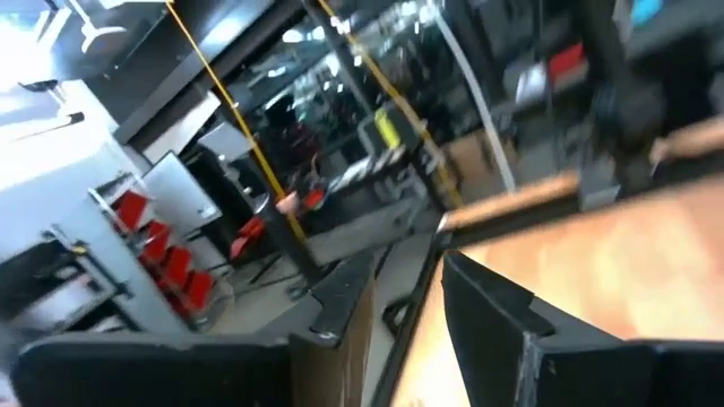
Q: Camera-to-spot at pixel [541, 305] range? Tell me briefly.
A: 7 centimetres from the camera.
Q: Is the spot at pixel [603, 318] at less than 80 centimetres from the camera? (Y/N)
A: Y.
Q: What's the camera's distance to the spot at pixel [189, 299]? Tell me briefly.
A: The spot at pixel [189, 299] sits about 391 centimetres away.
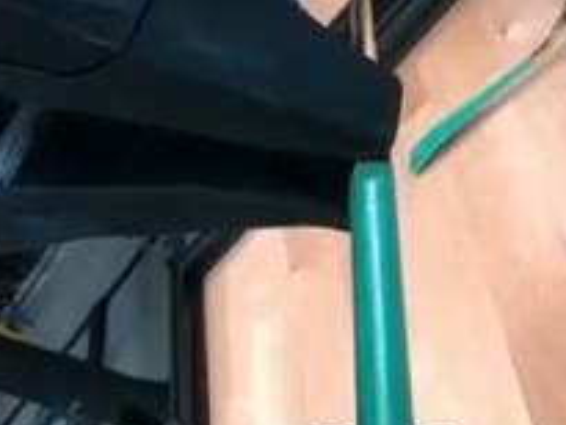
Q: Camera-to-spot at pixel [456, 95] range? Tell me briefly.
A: 51 centimetres from the camera.
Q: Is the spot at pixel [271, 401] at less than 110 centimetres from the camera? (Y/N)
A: Y.
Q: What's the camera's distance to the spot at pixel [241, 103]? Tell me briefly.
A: The spot at pixel [241, 103] sits about 12 centimetres away.
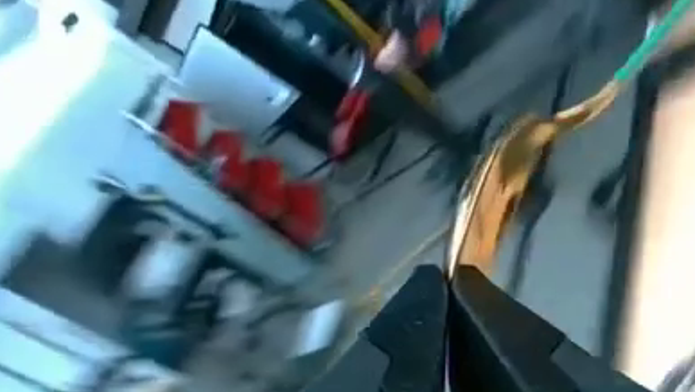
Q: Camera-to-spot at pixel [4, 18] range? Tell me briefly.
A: 401 centimetres from the camera.
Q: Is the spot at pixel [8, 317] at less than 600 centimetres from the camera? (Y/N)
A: Y.
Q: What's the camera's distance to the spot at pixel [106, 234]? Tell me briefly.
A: The spot at pixel [106, 234] sits about 389 centimetres away.
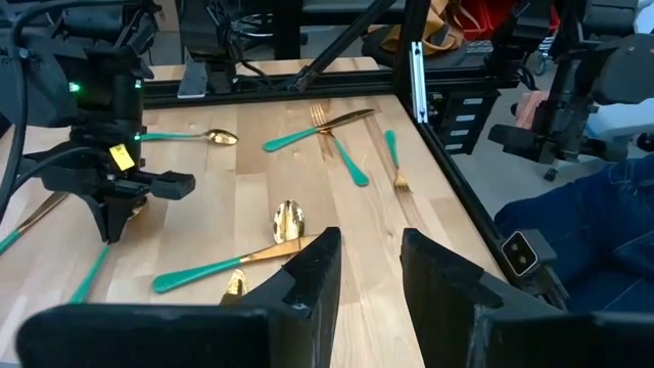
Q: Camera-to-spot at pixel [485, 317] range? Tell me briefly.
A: 5 centimetres from the camera.
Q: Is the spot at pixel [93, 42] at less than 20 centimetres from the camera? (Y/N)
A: N.
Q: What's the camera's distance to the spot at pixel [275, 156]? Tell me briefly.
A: The spot at pixel [275, 156] sits about 55 centimetres away.
